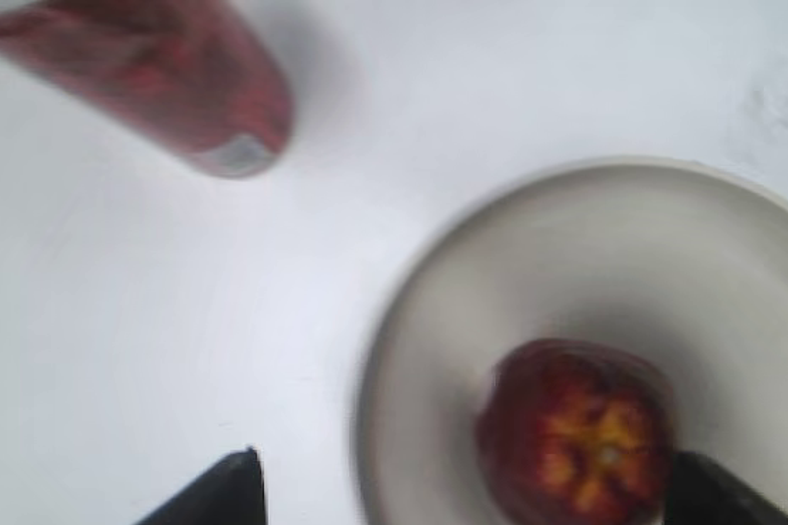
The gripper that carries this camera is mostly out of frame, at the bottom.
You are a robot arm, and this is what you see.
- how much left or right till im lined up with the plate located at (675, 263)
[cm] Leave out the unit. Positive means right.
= 8.4
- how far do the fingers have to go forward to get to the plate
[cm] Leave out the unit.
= 16.2
